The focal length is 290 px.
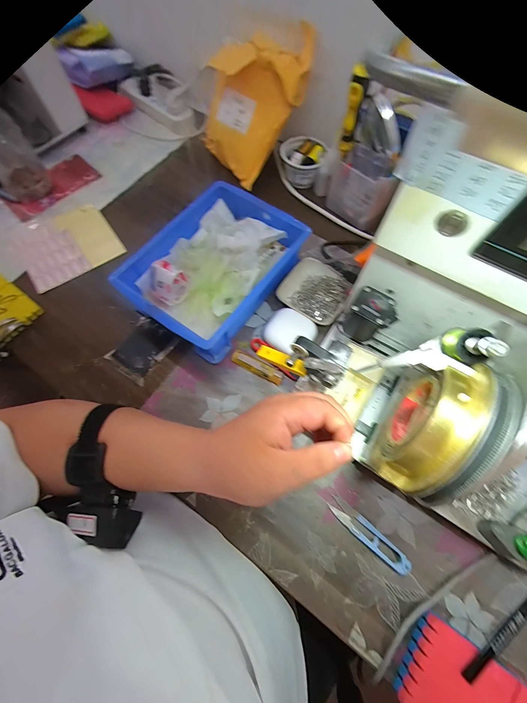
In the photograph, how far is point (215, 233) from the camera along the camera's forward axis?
45.1 centimetres

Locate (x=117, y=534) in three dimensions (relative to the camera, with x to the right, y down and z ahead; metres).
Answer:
(-0.121, 0.152, 0.239)

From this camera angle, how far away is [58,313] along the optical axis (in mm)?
490

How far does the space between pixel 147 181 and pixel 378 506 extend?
2.312ft

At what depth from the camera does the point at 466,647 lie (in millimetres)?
283

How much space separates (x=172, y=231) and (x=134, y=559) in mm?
407

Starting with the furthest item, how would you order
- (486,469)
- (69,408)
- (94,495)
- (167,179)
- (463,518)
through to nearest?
(167,179) → (463,518) → (69,408) → (94,495) → (486,469)

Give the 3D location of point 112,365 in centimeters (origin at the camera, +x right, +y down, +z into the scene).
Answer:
(-22.3, 2.0, 42.5)

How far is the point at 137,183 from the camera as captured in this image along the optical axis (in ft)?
1.911

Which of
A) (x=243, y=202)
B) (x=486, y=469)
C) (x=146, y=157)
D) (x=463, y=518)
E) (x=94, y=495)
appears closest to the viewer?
(x=486, y=469)

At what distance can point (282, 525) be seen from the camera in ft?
1.120

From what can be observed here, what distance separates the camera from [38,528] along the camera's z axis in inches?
8.68

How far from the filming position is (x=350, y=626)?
0.305m

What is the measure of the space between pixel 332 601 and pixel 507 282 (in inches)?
14.07

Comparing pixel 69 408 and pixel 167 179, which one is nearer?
pixel 69 408

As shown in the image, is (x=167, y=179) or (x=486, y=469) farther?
(x=167, y=179)

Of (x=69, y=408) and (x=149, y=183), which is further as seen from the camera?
(x=149, y=183)

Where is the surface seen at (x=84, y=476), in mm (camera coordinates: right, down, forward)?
(-155, 108, 248)

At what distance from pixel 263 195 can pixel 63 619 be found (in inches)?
23.90

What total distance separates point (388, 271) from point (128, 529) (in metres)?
0.360

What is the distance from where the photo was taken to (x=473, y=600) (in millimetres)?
314

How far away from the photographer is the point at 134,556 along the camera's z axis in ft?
0.816

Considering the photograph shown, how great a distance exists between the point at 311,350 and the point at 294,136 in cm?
44.9
